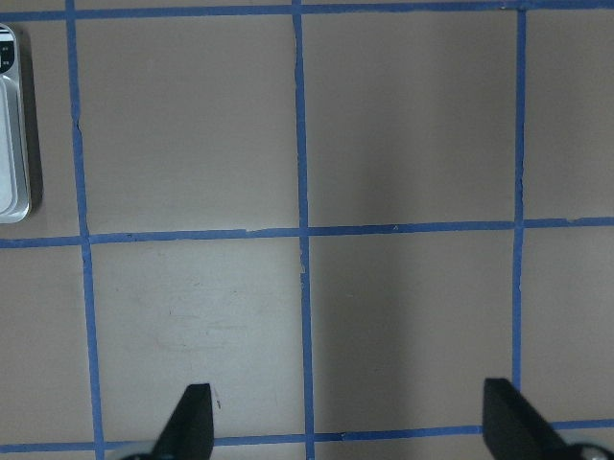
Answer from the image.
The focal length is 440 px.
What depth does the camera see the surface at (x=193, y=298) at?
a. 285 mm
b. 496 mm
b
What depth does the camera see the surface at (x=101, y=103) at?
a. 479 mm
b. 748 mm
a
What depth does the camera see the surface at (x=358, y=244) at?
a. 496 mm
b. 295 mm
a
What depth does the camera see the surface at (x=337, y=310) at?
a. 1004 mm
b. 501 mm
b
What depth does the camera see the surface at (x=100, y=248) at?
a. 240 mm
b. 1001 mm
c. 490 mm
c
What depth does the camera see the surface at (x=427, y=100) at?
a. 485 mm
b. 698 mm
a
